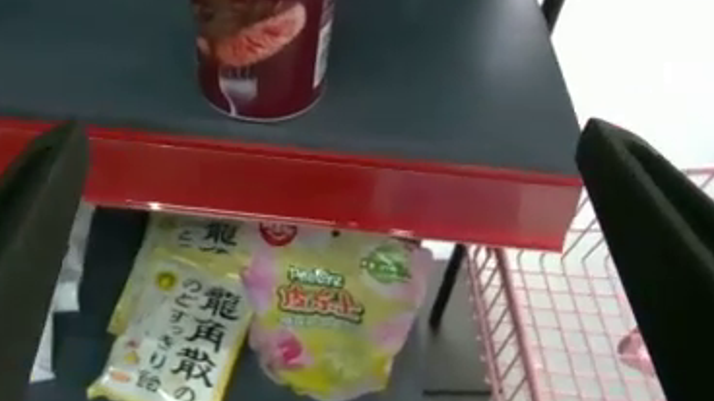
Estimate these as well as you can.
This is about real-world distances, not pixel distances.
Query: Length of the straight line joining the point at (x=693, y=152) and the point at (x=505, y=95)?
Result: 1.83m
Query: Length of the straight line joining the point at (x=109, y=35) and the point at (x=598, y=62)?
Result: 2.09m
Query: Length of the straight line joining the point at (x=517, y=37) and the point at (x=625, y=74)?
Result: 1.96m
